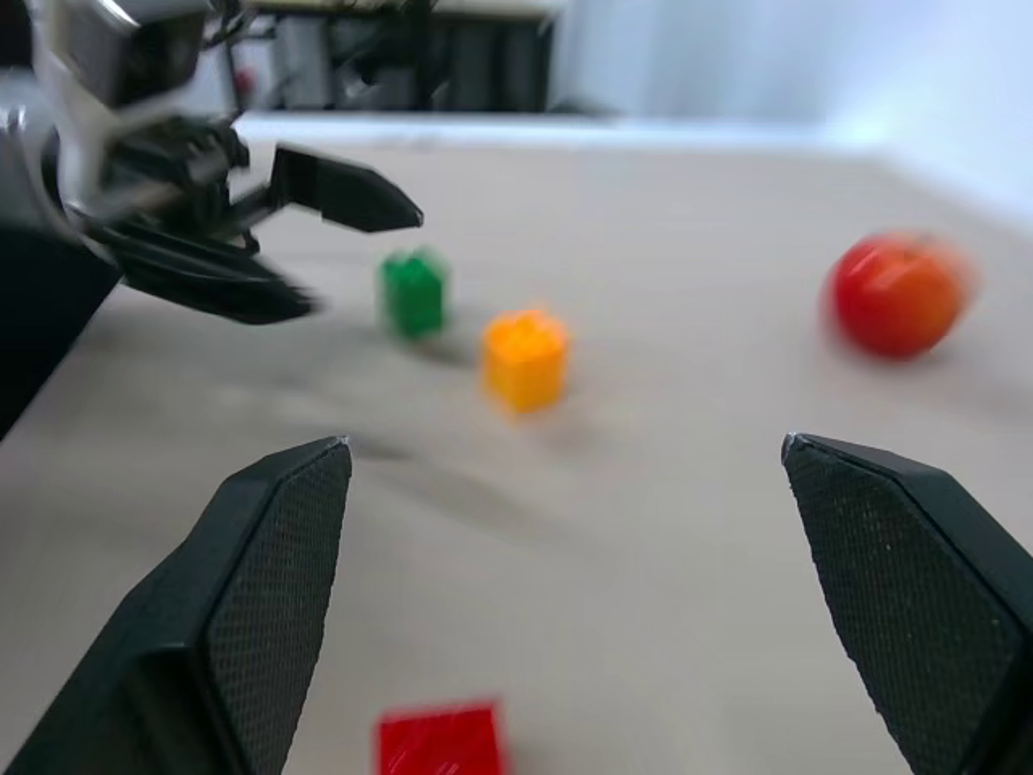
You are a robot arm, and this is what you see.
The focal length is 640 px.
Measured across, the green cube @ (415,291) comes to 38 millimetres.
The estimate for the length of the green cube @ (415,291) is 55 millimetres.
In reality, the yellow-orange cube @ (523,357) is 44 millimetres wide.
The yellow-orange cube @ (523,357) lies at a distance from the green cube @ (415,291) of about 85 millimetres.
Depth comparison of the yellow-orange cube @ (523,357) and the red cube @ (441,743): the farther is the yellow-orange cube.
